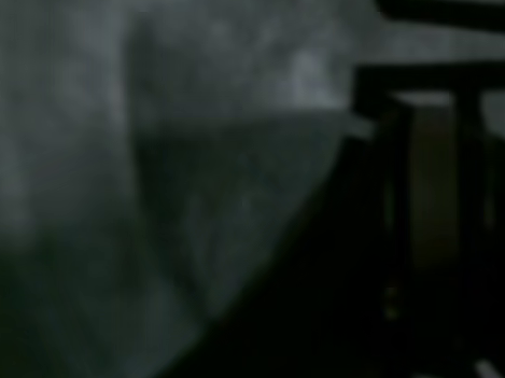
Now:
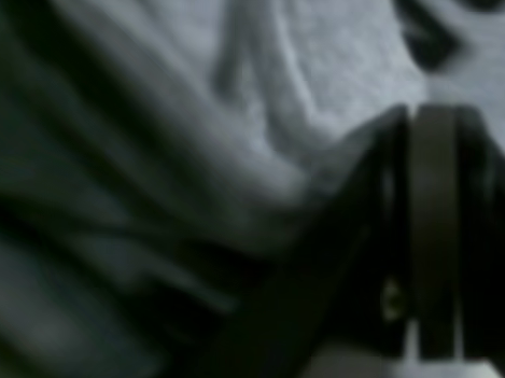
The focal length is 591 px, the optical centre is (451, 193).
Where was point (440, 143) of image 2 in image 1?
moved
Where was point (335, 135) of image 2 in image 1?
moved
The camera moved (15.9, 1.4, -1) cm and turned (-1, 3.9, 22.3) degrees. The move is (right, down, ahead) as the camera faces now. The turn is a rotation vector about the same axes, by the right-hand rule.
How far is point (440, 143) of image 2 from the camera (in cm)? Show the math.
Same point in image 1: it moved, so can't triangulate
Estimated depth ≈ 9.8 cm
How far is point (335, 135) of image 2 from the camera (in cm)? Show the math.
Same point in image 1: it moved, so can't triangulate
Estimated depth ≈ 11.2 cm
